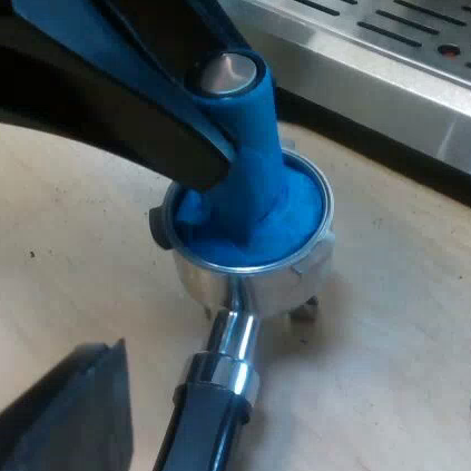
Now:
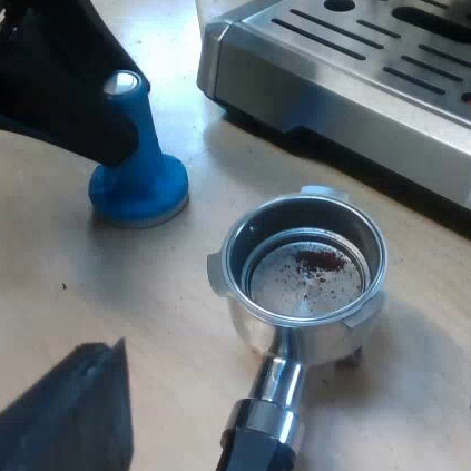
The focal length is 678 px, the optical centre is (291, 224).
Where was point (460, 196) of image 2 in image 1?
[433, 148]
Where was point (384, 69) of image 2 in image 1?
[359, 24]
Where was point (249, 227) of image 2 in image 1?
hidden
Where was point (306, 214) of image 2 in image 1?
hidden
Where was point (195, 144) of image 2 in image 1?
hidden
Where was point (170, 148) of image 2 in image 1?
hidden
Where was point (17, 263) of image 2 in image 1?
out of view
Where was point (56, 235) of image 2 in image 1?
[23, 203]
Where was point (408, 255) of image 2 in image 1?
[385, 214]
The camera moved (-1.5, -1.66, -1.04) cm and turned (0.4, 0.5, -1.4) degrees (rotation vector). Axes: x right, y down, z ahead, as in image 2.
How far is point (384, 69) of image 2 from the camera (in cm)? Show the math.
Match in image 1: (359, 24)
Lens distortion: small
With the camera's turn undone = (359, 24) rotated by (-0.4, -0.5, 1.4) degrees = (358, 31)
Shift in y = 31 - 69 = -38 px
Pixels from centre = 31 - 224 = -193 px
Depth = (focal length · move down - pixels from centre · move ahead) / shift = (678 · (-1.66) - (-193) · (-1.04)) / (-38) = (-1125.48 - 200.72) / (-38) = -1326.2 / (-38) = 34.9 cm
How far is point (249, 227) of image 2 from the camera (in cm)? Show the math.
Match in image 1: hidden, so can't triangulate
Depth ≈ 25.8 cm
